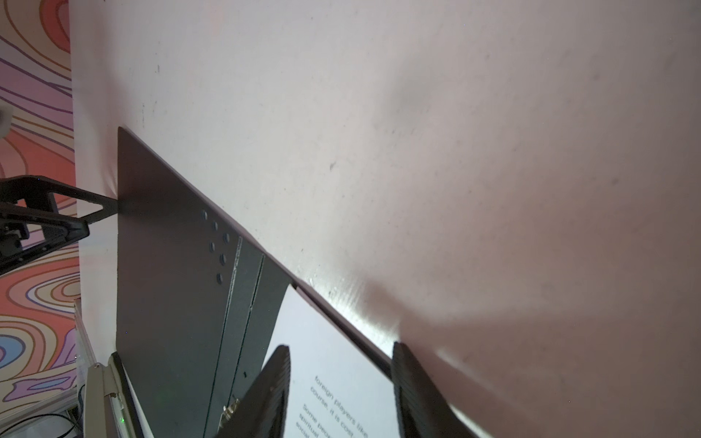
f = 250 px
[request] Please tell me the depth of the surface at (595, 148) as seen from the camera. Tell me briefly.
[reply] 2.4 in from the camera.
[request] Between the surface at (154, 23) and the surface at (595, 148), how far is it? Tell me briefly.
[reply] Best guess: 11.1 in.
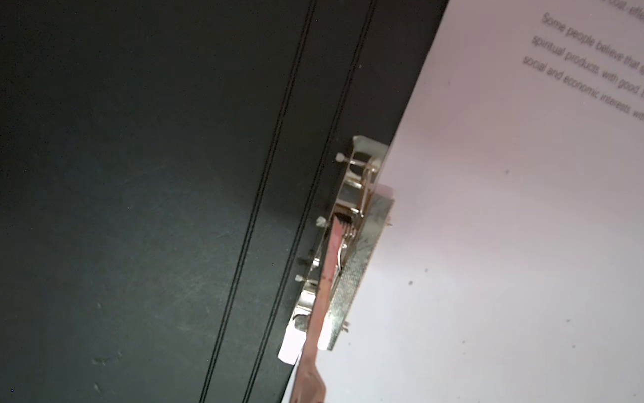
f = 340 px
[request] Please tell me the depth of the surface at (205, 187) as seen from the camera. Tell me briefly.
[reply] 5.1 in from the camera.
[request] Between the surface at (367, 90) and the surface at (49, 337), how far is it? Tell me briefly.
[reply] Best guess: 6.5 in.
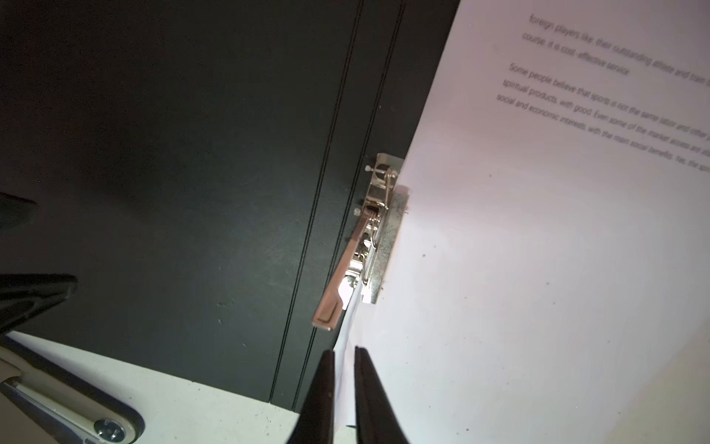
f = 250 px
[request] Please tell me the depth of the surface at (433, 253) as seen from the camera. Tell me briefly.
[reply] 6.1 in from the camera.
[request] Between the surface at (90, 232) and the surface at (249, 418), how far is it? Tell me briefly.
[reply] Best guess: 7.3 in.
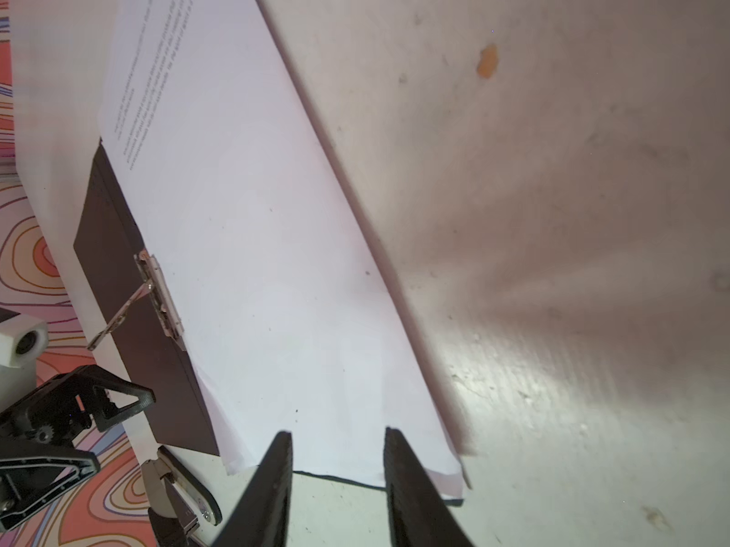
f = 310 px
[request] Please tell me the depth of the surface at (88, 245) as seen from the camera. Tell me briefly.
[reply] 15.0 in from the camera.
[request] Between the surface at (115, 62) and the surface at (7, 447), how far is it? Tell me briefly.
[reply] Best guess: 11.5 in.
